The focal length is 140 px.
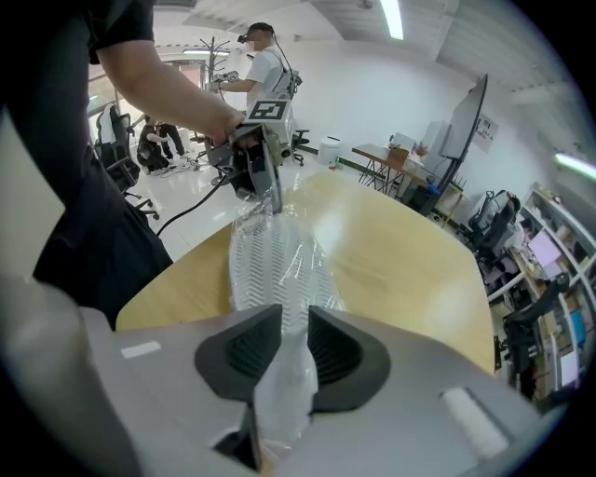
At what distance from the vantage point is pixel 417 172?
901mm

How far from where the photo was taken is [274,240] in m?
0.188

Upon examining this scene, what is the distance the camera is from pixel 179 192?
5.174 ft

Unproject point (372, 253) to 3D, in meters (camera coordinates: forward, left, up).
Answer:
(0.215, -0.127, -0.031)

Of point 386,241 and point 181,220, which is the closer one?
point 386,241

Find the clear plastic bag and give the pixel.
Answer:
(282, 392)

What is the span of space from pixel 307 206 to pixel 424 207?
2038mm

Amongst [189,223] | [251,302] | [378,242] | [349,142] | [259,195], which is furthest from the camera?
[349,142]

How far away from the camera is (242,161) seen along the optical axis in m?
0.219

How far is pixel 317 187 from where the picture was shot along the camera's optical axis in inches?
13.63

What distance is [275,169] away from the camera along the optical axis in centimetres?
24.2

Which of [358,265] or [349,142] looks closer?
[358,265]

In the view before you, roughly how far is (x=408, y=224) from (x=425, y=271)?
143 millimetres

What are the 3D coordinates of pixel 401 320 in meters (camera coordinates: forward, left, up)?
(0.142, -0.138, -0.112)

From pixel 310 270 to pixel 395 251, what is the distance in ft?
0.571

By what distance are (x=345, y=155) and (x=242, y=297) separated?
10.765 ft

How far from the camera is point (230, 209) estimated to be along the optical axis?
1.430 m

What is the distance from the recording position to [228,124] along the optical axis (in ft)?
0.606
